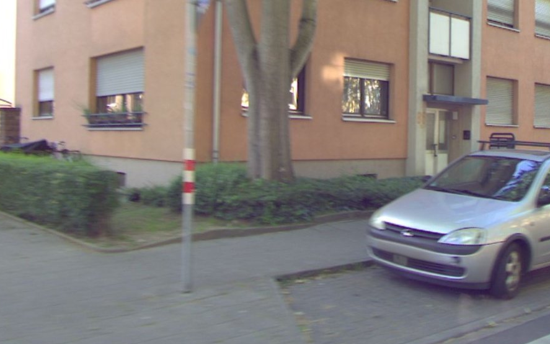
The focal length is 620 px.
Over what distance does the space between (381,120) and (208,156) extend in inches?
195

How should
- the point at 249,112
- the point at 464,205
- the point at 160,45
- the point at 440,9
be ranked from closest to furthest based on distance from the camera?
1. the point at 464,205
2. the point at 249,112
3. the point at 160,45
4. the point at 440,9

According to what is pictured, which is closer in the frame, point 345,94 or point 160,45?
point 160,45

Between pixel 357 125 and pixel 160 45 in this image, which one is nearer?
pixel 160 45

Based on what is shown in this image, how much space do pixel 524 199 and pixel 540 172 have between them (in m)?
0.51

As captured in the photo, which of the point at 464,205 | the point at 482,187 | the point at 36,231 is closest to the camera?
the point at 464,205

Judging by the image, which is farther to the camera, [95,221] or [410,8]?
[410,8]

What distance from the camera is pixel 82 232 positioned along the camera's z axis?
328 inches

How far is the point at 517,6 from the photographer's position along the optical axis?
61.2ft

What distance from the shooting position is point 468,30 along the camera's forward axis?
16.5 meters

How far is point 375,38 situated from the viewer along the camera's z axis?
47.7 ft

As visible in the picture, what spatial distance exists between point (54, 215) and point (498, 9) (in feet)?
47.2

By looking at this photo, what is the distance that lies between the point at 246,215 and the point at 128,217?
217 cm

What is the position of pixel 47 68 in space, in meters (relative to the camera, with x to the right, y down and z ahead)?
(-6.60, -2.89, 18.03)

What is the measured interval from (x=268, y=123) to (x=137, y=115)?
178 inches

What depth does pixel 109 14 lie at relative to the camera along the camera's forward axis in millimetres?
14179

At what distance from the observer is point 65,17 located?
16.4 m

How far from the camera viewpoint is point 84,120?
50.7 ft

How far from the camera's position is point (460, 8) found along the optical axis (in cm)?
1694

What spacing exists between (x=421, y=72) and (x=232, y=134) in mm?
5747

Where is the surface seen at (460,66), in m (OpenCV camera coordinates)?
(5.23, -2.87, 17.03)

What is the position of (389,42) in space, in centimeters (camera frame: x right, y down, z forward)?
(281, -305, 1485)

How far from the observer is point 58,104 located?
16839 millimetres
